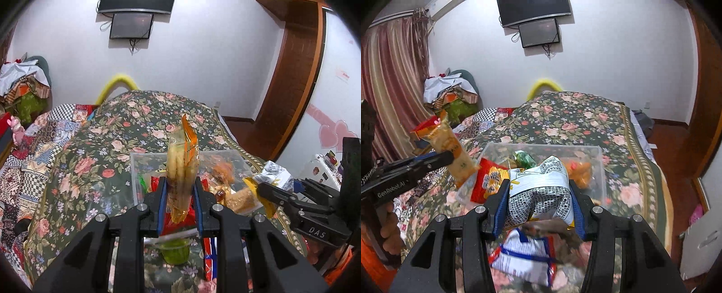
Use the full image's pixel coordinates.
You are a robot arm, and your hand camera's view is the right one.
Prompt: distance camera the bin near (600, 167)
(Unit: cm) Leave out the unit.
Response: 22.6

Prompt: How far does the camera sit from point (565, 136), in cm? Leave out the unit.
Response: 50.8

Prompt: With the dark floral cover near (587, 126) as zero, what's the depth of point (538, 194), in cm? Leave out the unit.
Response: -44.6

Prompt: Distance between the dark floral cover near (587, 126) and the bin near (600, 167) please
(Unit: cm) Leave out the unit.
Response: 34.9

